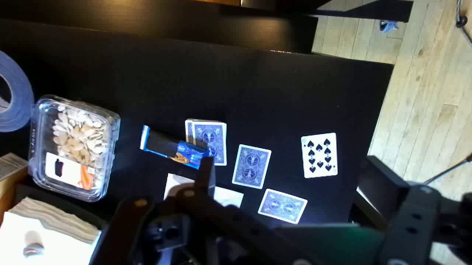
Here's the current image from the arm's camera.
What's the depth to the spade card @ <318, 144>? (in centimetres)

approximately 51.6 centimetres

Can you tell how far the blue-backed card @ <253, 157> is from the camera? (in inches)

approximately 21.1 inches

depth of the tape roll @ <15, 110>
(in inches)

approximately 19.3 inches

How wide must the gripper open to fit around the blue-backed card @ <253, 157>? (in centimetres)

approximately 6.4 centimetres

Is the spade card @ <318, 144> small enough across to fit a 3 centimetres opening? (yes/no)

no

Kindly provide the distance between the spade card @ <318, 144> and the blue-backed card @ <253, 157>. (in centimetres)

approximately 12.9 centimetres

